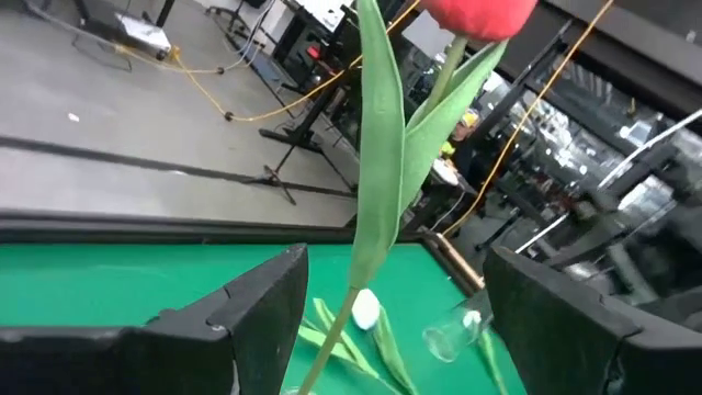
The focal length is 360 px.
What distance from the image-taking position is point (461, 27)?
0.12 m

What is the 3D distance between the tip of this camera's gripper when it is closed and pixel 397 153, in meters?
0.04

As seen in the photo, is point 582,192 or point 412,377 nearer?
point 582,192

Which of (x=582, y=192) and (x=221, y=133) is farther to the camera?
(x=221, y=133)

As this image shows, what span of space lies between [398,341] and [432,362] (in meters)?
0.06

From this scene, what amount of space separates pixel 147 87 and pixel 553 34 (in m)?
3.14

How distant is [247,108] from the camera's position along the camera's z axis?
297.3 cm

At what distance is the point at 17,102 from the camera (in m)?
1.49

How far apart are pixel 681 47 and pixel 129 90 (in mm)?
3611

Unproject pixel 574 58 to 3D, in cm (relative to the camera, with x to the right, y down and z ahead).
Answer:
(184.8, -119.7, 296.3)

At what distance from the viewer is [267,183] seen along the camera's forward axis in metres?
2.28

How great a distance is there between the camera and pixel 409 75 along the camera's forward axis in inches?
145.83

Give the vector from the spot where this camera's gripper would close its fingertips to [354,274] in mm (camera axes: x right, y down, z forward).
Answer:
(-10, 11, 33)

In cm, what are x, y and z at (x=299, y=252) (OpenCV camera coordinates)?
(-1.5, 1.5, 10.0)

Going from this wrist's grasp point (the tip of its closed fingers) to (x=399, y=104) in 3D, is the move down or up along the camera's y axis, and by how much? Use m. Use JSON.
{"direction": "up", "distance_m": 0.052}

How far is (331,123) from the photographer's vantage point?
4173mm

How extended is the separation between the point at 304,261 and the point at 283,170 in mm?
2507

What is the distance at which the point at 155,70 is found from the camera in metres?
2.46

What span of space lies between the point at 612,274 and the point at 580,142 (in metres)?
3.19

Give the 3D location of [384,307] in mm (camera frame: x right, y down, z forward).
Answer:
(43, 153, 510)

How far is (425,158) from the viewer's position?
135 millimetres

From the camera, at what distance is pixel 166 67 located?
2614 millimetres

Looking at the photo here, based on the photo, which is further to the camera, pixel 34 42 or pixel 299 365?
pixel 34 42

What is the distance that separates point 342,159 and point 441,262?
9.223 feet

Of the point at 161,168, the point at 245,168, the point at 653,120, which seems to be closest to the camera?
the point at 161,168

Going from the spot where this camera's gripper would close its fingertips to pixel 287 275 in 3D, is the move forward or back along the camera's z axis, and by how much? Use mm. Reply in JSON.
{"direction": "back", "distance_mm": 23}

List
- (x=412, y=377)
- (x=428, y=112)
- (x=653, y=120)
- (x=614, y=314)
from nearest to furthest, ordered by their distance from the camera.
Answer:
(x=614, y=314), (x=428, y=112), (x=412, y=377), (x=653, y=120)
